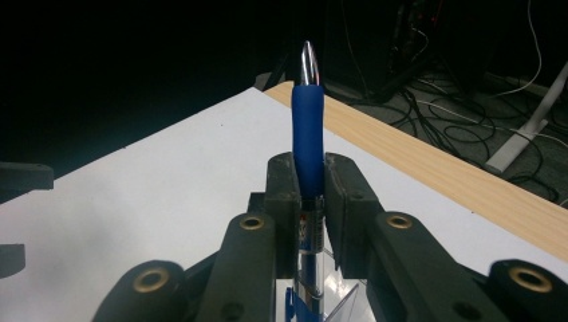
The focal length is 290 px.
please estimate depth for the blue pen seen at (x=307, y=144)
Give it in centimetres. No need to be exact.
10

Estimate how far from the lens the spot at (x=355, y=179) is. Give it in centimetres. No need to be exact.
9

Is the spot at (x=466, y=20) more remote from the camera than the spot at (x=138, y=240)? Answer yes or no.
Yes.

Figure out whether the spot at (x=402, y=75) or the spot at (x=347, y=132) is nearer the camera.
spot at (x=347, y=132)

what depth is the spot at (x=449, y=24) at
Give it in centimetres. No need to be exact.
156

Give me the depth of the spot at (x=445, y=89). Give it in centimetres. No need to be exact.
172

